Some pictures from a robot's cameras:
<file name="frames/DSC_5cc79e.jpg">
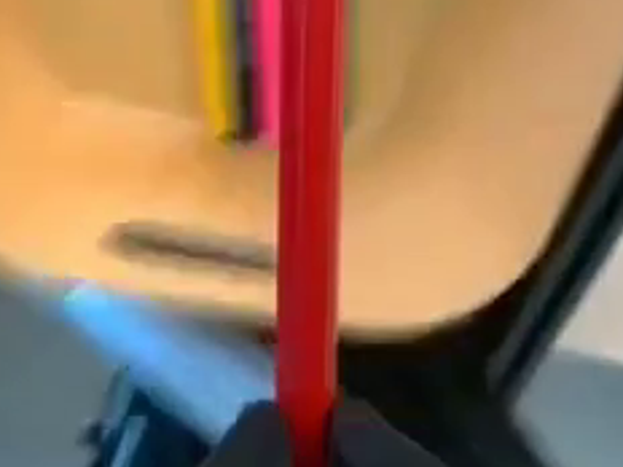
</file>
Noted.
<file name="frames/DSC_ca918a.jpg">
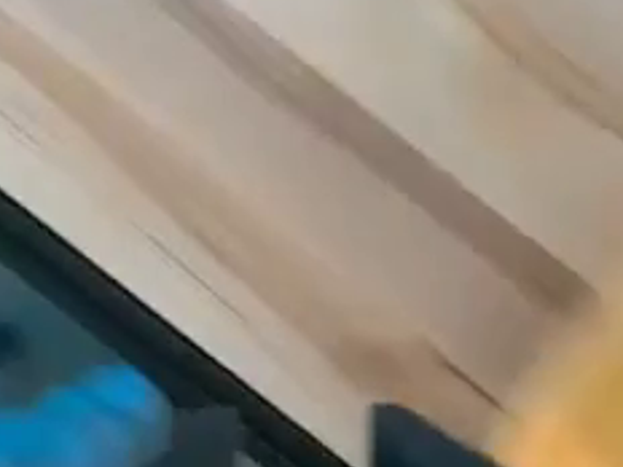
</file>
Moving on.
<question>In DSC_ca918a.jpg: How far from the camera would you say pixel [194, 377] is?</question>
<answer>Somewhere near 29.0 cm.</answer>
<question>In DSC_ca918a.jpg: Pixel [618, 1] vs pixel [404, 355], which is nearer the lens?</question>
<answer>Pretty sure it's pixel [618, 1].</answer>
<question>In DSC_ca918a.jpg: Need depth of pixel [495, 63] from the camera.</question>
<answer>24.7 cm or so.</answer>
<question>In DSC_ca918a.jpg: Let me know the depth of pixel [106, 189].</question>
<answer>About 28.0 cm from the camera.</answer>
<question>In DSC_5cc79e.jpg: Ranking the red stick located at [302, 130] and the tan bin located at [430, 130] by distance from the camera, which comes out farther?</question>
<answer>Looks like the tan bin.</answer>
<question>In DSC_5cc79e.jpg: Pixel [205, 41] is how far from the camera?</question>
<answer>About 25.4 cm from the camera.</answer>
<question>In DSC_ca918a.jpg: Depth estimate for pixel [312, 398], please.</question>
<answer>It's roughly 28.5 cm from the lens.</answer>
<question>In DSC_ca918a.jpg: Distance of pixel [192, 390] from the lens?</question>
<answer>The camera is 29.1 cm from pixel [192, 390].</answer>
